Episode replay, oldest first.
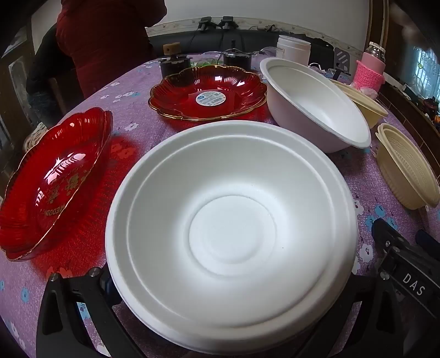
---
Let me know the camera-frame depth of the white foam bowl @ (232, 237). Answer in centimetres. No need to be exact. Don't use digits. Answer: Eleven centimetres.
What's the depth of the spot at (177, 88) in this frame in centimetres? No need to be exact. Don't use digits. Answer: Twenty-three centimetres.
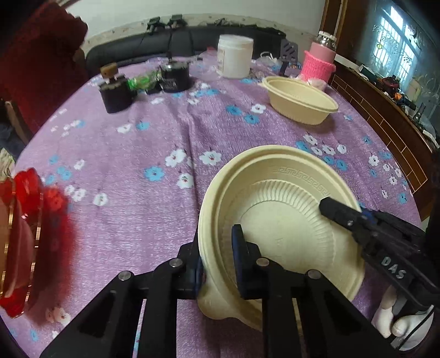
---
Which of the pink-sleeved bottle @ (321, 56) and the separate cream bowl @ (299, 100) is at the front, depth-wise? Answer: The separate cream bowl.
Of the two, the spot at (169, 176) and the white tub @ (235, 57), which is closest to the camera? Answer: The spot at (169, 176).
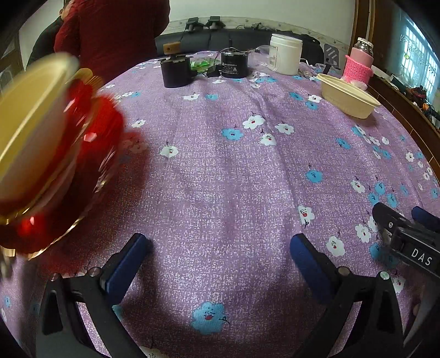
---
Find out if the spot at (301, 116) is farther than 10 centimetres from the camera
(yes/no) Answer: Yes.
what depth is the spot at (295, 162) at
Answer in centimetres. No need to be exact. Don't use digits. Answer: Sixteen centimetres.
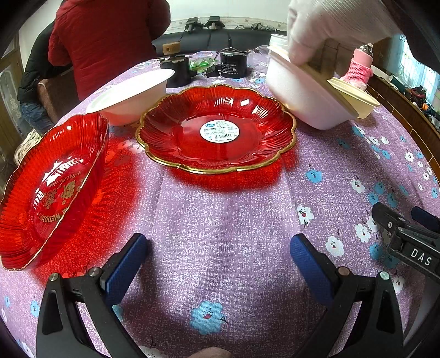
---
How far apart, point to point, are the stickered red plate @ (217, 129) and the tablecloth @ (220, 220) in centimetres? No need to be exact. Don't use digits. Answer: Eleven centimetres.
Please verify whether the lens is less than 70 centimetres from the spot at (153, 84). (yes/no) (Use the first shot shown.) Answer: Yes.
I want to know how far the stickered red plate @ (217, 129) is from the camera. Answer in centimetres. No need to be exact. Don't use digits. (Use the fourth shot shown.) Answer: Eighteen centimetres.
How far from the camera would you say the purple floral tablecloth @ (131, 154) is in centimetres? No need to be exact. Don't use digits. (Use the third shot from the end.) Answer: Nineteen centimetres.
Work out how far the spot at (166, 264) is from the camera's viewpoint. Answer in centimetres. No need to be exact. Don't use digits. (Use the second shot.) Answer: Eight centimetres.
